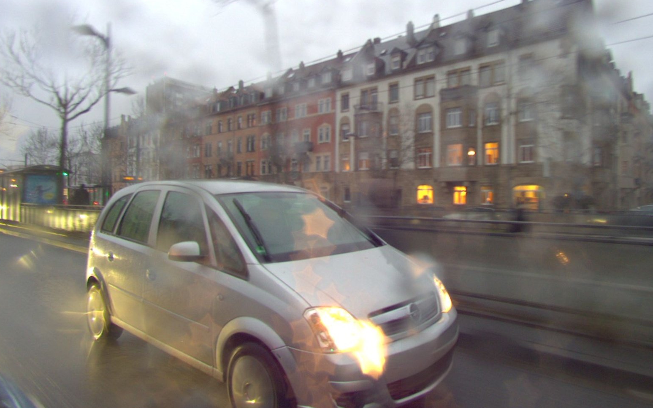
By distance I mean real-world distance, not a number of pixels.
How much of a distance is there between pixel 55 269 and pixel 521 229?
13.7 m

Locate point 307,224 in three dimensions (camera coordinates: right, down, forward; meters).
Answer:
(-0.19, 0.20, 4.24)

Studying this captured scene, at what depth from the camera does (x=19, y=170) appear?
20.4 m

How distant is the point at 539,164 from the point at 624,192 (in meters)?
21.9

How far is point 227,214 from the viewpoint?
4603mm

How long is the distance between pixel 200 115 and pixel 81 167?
25.1 m

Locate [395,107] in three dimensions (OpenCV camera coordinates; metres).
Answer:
(7.39, -10.01, 44.19)

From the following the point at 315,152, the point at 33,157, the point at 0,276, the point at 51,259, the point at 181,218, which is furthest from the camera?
the point at 33,157

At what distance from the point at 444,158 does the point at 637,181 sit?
31.6 m

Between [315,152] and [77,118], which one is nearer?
[77,118]

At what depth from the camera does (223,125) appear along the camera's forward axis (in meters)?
66.9

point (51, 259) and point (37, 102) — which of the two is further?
point (37, 102)

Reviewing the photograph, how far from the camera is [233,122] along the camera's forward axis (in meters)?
64.8

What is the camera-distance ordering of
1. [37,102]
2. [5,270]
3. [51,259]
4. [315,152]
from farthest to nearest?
[315,152]
[37,102]
[51,259]
[5,270]

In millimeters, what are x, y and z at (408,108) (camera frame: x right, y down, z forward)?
(8572, -9689, 43086)

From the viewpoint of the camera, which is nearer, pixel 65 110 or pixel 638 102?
pixel 65 110

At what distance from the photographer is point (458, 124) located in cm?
3835

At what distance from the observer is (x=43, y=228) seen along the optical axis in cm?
1670

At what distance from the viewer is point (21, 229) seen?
59.4ft

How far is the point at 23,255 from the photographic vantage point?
11.3 meters

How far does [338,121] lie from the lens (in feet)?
163

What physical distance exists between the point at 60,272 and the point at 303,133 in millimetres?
46772

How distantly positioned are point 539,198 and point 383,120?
1752 centimetres
